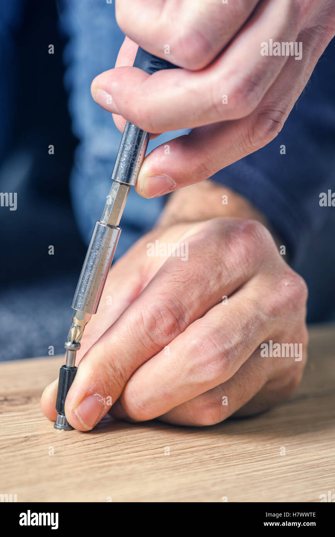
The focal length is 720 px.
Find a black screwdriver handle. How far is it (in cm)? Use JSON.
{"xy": [151, 62], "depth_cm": 26.6}
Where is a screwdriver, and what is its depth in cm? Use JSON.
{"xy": [104, 240], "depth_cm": 28.8}
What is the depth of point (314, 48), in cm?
28.2
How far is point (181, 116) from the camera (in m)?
0.255
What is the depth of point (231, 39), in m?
0.249
